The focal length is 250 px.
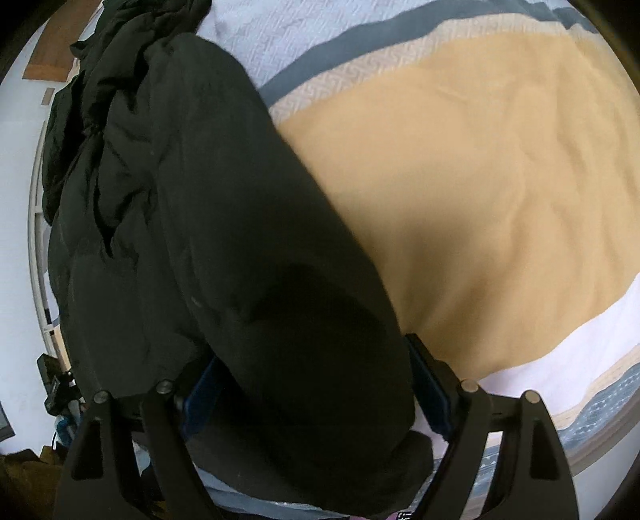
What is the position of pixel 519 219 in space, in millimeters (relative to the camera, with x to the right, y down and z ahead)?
(94, -23, 86)

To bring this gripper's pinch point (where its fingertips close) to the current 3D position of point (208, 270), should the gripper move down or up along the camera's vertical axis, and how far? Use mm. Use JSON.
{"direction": "up", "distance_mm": 36}

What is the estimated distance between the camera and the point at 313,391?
7.8 cm

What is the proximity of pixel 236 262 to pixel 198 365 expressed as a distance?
0.04m

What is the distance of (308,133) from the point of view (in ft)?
0.35

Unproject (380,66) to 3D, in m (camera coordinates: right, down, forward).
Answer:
(0.031, -0.101, 0.090)

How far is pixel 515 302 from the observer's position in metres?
0.09

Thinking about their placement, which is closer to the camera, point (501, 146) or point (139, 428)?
point (139, 428)

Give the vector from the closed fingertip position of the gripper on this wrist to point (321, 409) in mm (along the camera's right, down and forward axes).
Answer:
(0, 12, -53)

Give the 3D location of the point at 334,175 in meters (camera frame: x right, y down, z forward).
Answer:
(0.007, -0.042, 0.106)

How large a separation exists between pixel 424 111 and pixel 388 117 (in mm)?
18

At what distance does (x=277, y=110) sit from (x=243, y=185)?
0.167ft

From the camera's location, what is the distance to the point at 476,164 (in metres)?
0.09

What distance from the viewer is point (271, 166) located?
97mm

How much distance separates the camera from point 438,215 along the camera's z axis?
0.322 ft

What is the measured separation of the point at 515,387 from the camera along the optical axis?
0.306 feet

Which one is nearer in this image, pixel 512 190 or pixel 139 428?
pixel 139 428

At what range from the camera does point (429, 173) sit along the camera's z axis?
9.6 cm

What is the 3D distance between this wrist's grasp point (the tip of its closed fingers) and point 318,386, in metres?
0.05

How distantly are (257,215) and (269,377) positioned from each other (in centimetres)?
6.1

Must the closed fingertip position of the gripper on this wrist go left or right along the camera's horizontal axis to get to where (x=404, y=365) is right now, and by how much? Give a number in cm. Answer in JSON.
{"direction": "right", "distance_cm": 3.3}

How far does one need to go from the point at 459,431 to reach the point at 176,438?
8.0 centimetres

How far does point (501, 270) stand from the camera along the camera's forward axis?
3.65 inches
